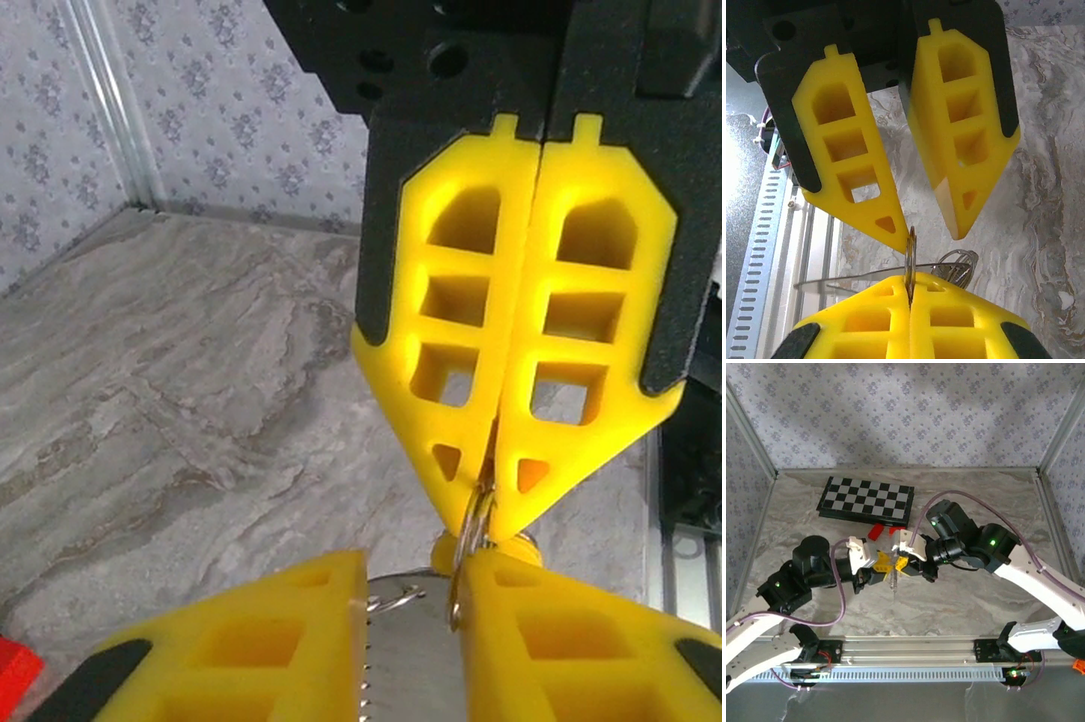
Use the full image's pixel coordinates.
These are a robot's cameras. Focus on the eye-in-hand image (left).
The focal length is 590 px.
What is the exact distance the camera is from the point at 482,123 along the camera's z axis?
0.084 m

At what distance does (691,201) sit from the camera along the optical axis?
7.6 centimetres

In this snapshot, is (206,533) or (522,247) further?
(206,533)

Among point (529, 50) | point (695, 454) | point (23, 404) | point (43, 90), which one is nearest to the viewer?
point (529, 50)

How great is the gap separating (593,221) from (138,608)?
1.384 feet

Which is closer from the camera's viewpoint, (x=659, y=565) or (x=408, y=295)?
(x=408, y=295)

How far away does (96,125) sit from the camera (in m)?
0.840

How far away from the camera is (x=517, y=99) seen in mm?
83

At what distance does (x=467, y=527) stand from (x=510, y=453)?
1.3 cm

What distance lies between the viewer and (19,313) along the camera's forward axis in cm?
69.0

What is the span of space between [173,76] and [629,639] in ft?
2.912

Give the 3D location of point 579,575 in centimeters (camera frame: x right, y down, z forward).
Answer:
(15.2, 14.9, 39.9)

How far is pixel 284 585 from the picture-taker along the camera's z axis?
78 mm

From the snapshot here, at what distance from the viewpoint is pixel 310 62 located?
10.9 cm

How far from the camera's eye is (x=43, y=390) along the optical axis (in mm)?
588

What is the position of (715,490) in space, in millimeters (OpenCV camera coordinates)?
(263, 97, 419)
